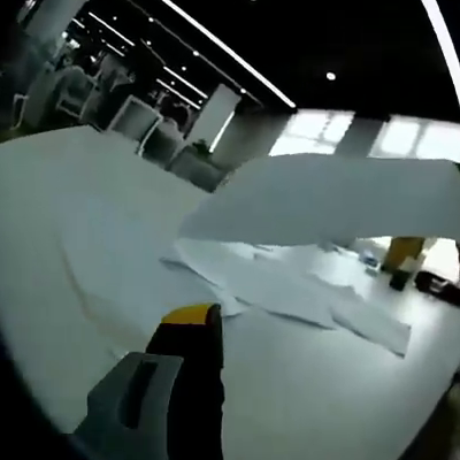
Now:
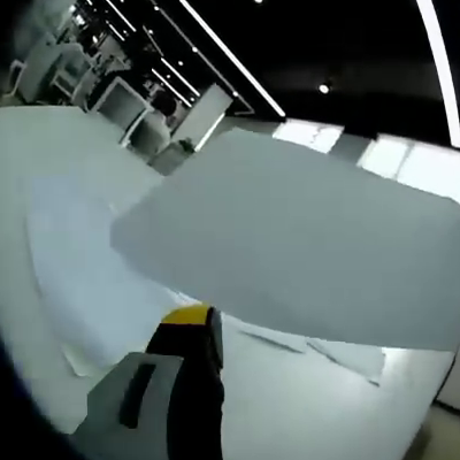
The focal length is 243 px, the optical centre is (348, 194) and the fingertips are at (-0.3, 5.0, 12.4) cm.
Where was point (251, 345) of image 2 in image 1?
[279, 325]
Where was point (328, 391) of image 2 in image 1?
[351, 368]
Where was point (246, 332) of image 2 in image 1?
[276, 313]
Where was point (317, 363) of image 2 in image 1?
[343, 339]
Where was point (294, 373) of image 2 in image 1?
[321, 348]
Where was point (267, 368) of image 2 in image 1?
[295, 345]
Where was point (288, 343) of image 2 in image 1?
[316, 320]
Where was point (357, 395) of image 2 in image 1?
[381, 370]
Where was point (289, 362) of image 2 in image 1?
[315, 340]
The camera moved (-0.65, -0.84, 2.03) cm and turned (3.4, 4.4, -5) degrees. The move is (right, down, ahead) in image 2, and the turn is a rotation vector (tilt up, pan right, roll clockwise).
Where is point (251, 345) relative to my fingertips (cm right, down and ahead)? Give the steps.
Match in image 1: (279, 325)
Lens distortion: too large to triangulate
Depth by eye: about 24.1 cm
Right of the camera: about -12.1 cm
Down from the camera: about 18.8 cm
Offset = (right, down, depth) - fingertips = (-12.1, 18.8, 24.1) - (-0.3, 5.0, 12.4) = (-11.8, 13.8, 11.7) cm
Is that point where the fingertips would close? no
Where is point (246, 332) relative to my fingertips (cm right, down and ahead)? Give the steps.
Match in image 1: (276, 313)
Lens distortion: too large to triangulate
Depth by eye: about 26.4 cm
Right of the camera: about -13.6 cm
Down from the camera: about 18.4 cm
Offset = (right, down, depth) - fingertips = (-13.6, 18.4, 26.4) - (-0.3, 5.0, 12.4) = (-13.3, 13.4, 14.0) cm
Is that point where the fingertips would close? no
